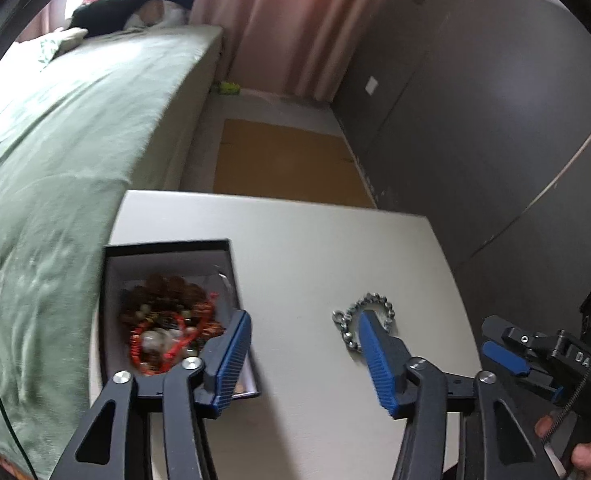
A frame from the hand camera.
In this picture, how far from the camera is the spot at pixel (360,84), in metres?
About 1.172m.
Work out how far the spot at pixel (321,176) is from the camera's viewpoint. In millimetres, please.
I'd say 1055mm.
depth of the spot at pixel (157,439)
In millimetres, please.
Its depth is about 121mm.
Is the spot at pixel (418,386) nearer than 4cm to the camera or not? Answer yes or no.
No.
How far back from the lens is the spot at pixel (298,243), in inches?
10.6in.
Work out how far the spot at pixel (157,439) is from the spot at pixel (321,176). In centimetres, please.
That's roughly 104.9cm.
